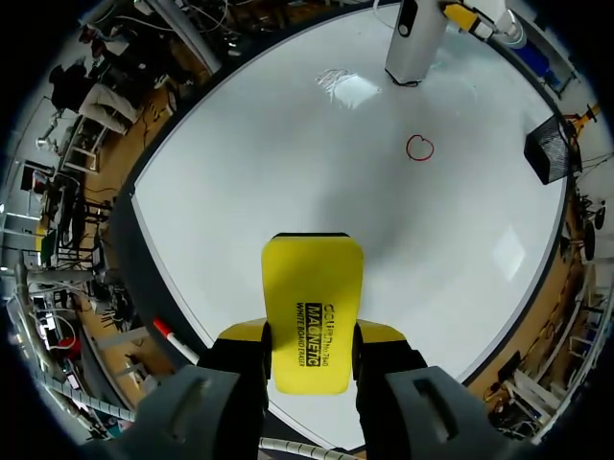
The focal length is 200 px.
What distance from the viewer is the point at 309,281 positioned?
9.0 cm

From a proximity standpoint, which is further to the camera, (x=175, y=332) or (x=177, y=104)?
(x=177, y=104)

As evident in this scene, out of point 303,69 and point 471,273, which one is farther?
point 303,69

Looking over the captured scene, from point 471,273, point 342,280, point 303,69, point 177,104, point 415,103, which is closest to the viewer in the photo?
point 342,280

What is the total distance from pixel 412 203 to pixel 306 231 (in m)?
0.115

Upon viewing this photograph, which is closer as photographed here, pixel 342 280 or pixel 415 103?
pixel 342 280

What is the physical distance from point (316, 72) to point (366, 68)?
0.074m

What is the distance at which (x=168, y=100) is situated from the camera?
32.56 inches

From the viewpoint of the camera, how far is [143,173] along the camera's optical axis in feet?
0.872

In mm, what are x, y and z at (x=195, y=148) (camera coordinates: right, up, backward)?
(-173, 129, -244)

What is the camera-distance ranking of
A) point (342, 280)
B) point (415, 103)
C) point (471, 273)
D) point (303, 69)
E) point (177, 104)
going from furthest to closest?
1. point (177, 104)
2. point (303, 69)
3. point (415, 103)
4. point (471, 273)
5. point (342, 280)

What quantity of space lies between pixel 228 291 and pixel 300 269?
16.3 cm

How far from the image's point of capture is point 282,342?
93 mm

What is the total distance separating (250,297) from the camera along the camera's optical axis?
8.27 inches

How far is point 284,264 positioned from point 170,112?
1.475 m

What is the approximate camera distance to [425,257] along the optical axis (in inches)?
7.26

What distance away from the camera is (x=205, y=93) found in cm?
25.7

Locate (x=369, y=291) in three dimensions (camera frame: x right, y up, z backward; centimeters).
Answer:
(5.8, -5.7, -19.1)

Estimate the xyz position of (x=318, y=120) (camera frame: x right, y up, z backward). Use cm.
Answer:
(0.8, 13.8, -21.6)

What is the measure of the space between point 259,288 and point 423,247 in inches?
7.05

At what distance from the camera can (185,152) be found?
9.73 inches

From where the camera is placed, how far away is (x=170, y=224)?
0.240 metres

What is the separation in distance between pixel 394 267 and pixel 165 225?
12.08 inches
